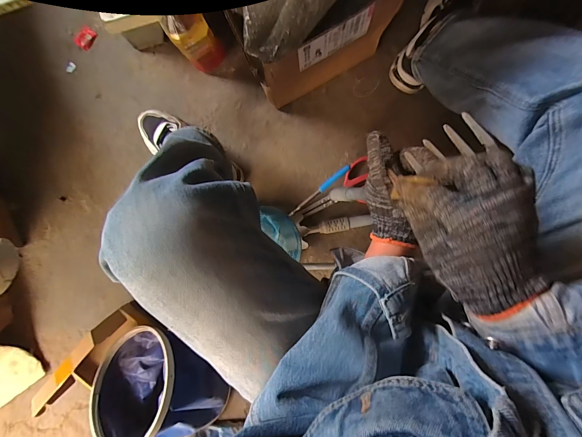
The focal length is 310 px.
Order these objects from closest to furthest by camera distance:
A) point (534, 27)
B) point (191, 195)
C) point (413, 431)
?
point (413, 431)
point (191, 195)
point (534, 27)

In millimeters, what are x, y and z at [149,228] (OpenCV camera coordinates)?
(-116, 9, 253)

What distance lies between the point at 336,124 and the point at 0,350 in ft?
3.058

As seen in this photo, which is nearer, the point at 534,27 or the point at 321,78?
the point at 534,27

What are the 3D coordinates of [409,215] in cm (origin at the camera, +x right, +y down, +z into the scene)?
(11.0, -0.3, 28.4)

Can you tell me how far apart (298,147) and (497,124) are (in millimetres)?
386

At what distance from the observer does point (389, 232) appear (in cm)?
31.9

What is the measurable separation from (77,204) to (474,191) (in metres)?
0.830

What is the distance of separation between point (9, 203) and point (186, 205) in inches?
27.98

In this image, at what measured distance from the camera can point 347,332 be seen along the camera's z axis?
0.964ft

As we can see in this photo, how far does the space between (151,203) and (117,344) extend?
1.996ft

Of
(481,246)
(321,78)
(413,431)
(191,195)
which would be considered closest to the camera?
(413,431)

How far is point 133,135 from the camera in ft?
2.384

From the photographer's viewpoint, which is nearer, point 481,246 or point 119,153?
point 481,246

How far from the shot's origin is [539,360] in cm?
24.2

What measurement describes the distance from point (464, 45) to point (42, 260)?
1.015 m

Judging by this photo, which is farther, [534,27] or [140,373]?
[140,373]

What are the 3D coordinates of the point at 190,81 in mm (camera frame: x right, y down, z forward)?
(-232, -317, 711)

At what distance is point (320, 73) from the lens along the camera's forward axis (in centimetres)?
68.0

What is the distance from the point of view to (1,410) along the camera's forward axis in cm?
77.1

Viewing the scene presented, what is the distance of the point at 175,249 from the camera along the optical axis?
0.842 feet

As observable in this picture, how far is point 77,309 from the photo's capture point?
2.512ft

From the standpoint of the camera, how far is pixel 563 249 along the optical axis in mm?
341
